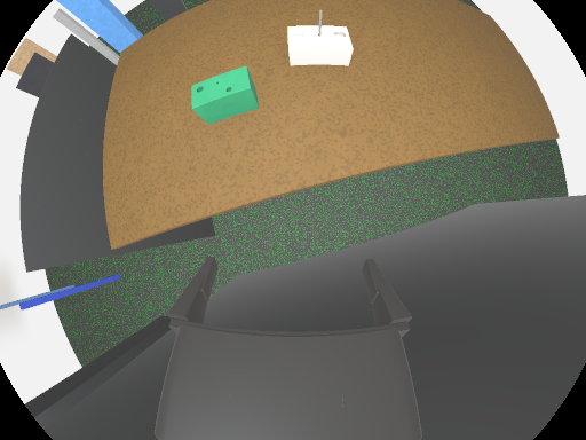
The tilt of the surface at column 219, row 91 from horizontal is 1 deg.
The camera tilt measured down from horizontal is 87 deg.
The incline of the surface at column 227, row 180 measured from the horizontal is 0 deg.
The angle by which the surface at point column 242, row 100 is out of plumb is 0 deg.
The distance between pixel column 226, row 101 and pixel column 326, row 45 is 23 centimeters.
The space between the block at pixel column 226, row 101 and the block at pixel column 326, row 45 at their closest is 9 centimeters.
